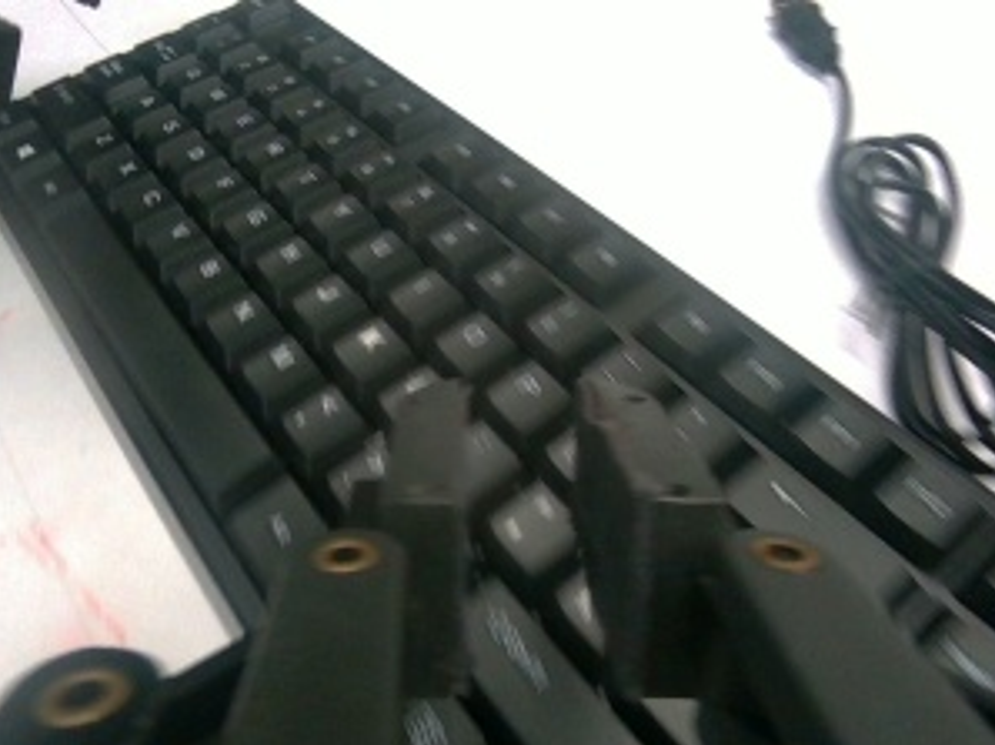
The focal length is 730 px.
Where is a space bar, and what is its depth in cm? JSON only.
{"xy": [198, 419], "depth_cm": 16.0}
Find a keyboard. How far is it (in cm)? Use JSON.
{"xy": [302, 252], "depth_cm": 18.6}
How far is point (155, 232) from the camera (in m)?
0.196
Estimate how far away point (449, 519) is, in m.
0.075
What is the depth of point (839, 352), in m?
0.185
